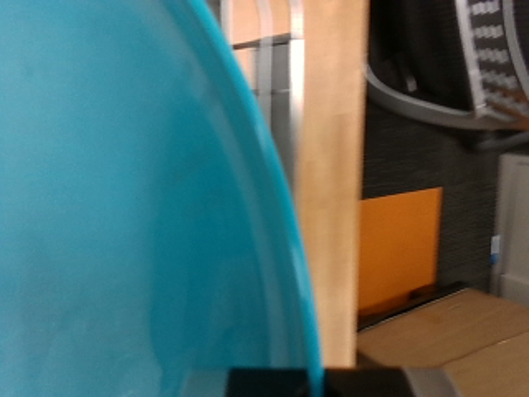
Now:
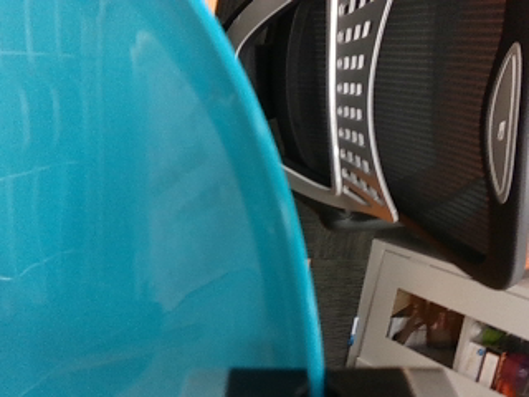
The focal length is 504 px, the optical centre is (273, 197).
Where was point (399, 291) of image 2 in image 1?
out of view
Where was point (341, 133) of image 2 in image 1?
[479, 54]
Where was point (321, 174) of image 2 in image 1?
[456, 100]
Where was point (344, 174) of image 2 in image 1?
[487, 94]
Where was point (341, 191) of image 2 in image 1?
[482, 112]
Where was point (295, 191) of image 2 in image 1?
[431, 121]
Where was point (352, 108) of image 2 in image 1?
[491, 26]
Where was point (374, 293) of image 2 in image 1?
[512, 209]
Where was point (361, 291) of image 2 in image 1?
[497, 210]
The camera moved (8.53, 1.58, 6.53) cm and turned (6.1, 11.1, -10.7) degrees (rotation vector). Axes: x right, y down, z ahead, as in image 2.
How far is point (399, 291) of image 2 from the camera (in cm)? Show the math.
Match in image 1: out of view, so can't triangulate
Estimated depth ≈ 200.2 cm
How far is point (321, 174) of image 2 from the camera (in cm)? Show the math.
Match in image 1: (456, 100)
Lens distortion: small
Without the rotation = (456, 100) rotated by (-6.1, -11.1, 10.7) degrees = (359, 183)
Disparity in x = 359 − 321 = 38 px
Pixels from centre = 359 − 273 = 86 px
Depth = (focal length × move right − pixels from centre × move ahead) / disparity = (504 × 8.53 − 86 × 6.53) / 38 = (4299.12 − 561.58) / 38 = 3737.54 / 38 = 98.4 cm
